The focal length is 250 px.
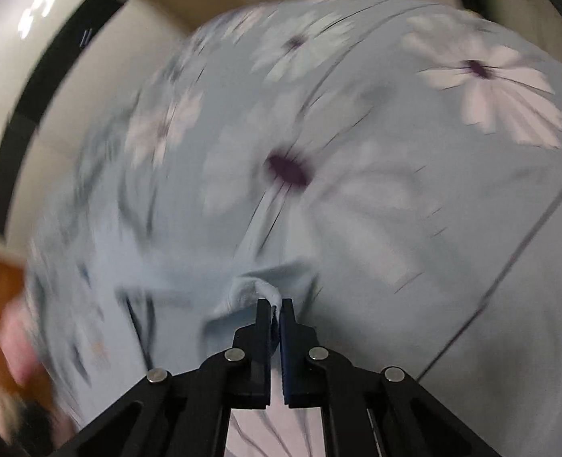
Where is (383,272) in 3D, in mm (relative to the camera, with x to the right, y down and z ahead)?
(60, 25, 134)

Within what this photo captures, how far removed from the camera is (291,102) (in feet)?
0.74

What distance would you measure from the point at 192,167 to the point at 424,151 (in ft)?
0.83

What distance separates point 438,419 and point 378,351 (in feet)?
0.26

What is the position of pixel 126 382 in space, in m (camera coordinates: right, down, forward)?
(-0.208, 0.207, 0.236)

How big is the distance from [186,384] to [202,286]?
0.517ft

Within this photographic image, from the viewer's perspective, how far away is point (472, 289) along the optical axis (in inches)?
3.93

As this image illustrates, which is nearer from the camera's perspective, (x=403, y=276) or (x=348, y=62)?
(x=403, y=276)

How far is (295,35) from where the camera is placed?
0.918ft

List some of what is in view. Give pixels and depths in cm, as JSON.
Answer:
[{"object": "bedspread", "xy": [433, 208], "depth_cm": 12.8}, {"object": "sleeve cuff", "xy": [247, 292], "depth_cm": 16.3}]

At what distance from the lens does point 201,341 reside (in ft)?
0.63

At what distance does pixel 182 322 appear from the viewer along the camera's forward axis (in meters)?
0.21

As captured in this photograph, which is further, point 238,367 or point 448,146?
point 448,146

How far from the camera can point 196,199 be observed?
0.846 feet

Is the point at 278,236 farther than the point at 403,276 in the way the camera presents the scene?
Yes

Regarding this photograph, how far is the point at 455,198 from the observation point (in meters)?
0.12

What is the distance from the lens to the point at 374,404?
0.06 m

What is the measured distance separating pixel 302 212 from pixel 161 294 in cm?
18.4
